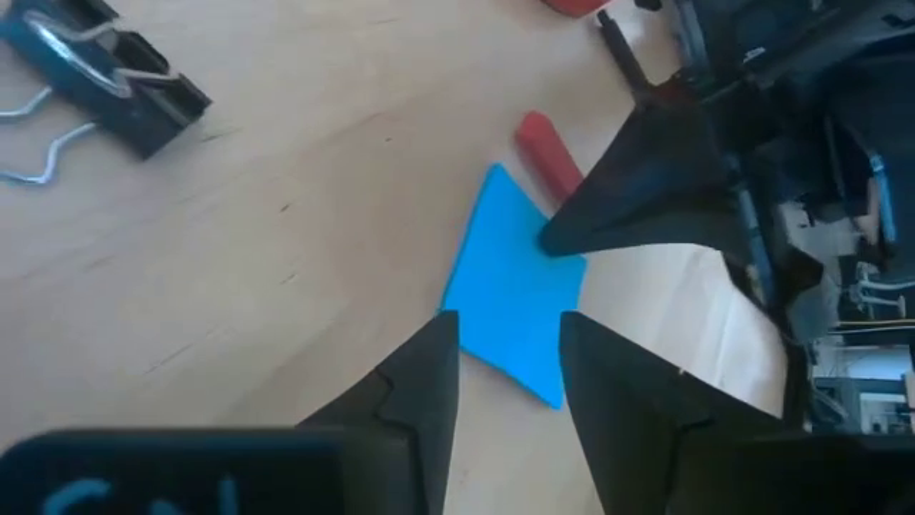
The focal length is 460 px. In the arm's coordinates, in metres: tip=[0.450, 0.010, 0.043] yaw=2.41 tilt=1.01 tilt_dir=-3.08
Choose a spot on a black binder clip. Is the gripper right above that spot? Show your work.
Black binder clip: at (106, 79)
Where the gripper would land: (370, 346)
Error right in the image ~ -0.077 m
Error up in the image ~ 0.047 m
Image right, in the arm's axes = (cos(yaw), sin(yaw)) = (cos(2.41), sin(2.41)) = (-0.744, 0.668)
Image up, in the arm's axes = (-sin(yaw), cos(yaw)) = (-0.668, -0.744)
Move = error right * image right + error up * image up = -0.077 * (-0.744, 0.668) + 0.047 * (-0.668, -0.744) = (0.026, -0.086) m
New position = tip + move = (0.450, 0.010) + (0.026, -0.086) = (0.476, -0.076) m
Distance to move = sqrt(0.026**2 + (-0.086)**2) = 0.090 m
Lined up (within 0.02 m)? 0.090 >= 0.02, so no
